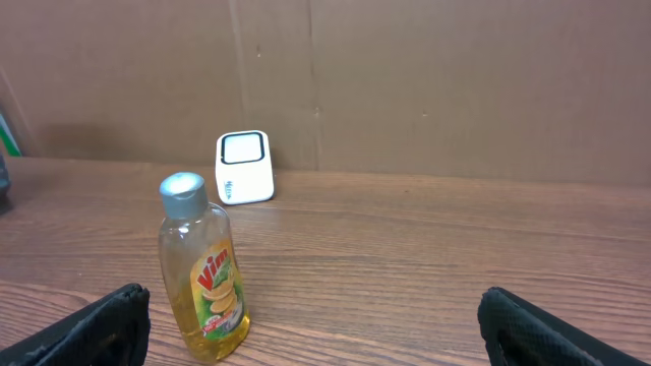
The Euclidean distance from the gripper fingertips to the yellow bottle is 182 millimeters.
